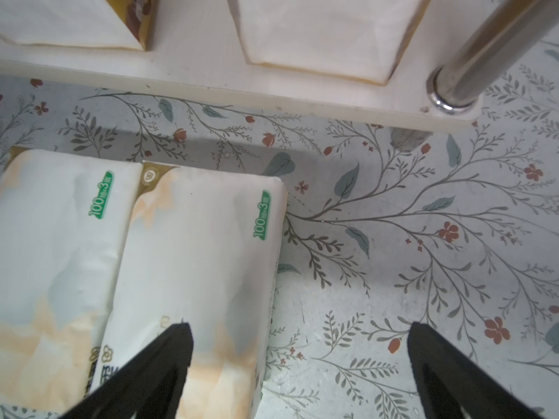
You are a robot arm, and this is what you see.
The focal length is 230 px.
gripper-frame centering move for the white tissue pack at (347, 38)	right: 2.2 cm, then up: 10.5 cm
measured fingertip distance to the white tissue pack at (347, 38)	13.0 cm
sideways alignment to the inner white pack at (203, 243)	left: 5.6 cm
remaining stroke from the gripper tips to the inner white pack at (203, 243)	4.8 cm
